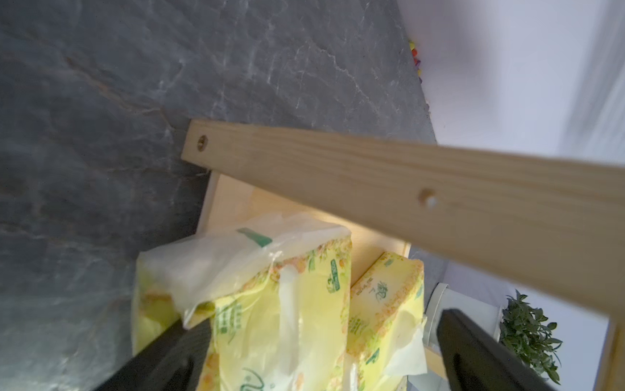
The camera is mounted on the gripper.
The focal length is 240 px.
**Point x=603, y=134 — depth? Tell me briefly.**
Close to 30.5 cm.

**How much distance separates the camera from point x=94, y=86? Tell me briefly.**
Close to 9.2 cm.

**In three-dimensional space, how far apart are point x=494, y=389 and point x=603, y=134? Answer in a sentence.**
I get 42.6 cm.

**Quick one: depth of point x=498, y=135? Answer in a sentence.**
Its depth is about 38.0 cm.

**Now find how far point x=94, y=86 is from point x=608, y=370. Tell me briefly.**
38.0 cm

